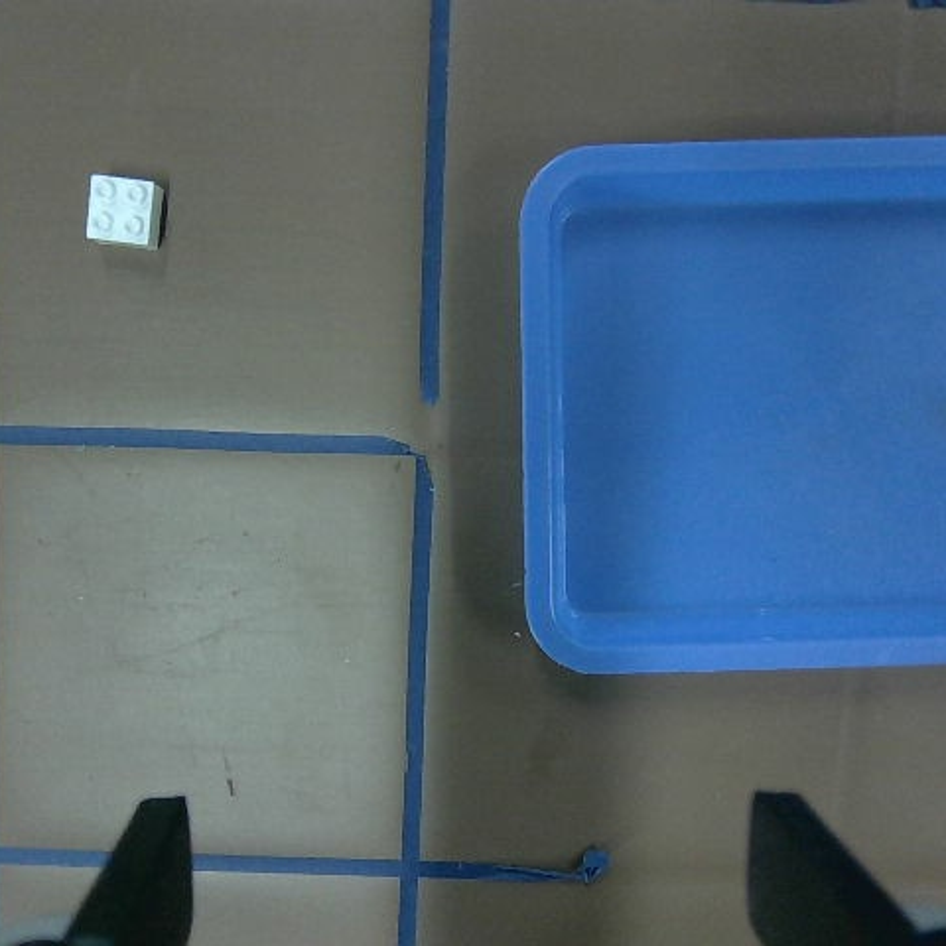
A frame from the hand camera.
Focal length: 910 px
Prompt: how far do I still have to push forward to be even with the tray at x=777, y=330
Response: 0.335 m

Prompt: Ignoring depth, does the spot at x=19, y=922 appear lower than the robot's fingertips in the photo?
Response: yes

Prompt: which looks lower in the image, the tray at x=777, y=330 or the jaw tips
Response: the jaw tips

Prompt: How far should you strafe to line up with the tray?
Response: 0.186 m right

